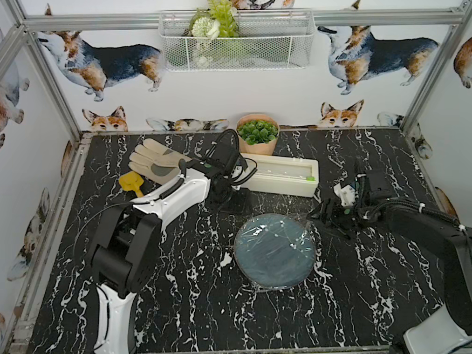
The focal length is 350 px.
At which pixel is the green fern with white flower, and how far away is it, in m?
(217, 19), 0.834 m
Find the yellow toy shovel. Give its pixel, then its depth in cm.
(131, 181), 108.9 cm
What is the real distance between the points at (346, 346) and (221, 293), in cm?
31.4
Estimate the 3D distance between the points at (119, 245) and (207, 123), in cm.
76.6
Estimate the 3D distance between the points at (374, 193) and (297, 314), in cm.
34.9
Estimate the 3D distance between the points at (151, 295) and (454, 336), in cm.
64.3
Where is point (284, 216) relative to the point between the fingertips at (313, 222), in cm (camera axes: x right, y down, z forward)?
-7.1, -0.9, 4.5
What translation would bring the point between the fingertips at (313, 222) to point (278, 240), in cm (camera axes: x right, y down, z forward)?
-9.1, 5.2, 1.8
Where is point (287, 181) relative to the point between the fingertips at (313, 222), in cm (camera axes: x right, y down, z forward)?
-5.7, -10.6, 8.1
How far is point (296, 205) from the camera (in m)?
1.047
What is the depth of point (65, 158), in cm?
121.1
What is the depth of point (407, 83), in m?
1.143
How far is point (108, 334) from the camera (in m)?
0.599
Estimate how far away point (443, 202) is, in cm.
109.6
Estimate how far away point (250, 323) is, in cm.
83.3
